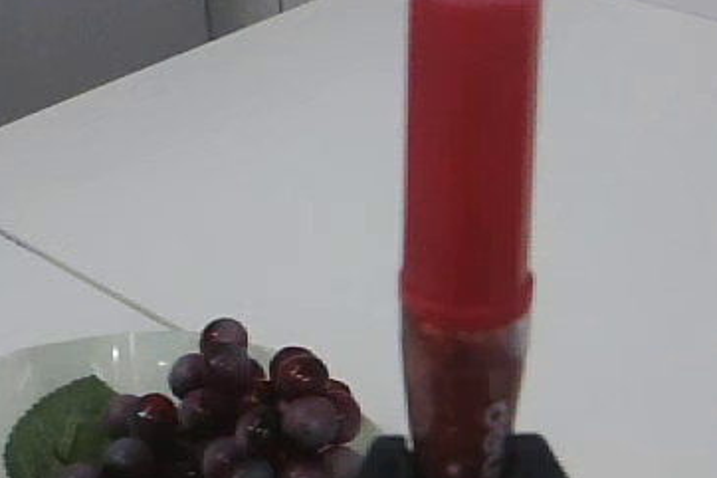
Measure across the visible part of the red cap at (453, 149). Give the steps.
Physical size ≈ 1.2 cm
Edges: (409, 148), (532, 152)
Size in the image = √((532 − 409)² + (152 − 148)²) = 123 px
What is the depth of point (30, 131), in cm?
69.7
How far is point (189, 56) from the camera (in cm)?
81.1
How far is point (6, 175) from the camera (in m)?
0.65
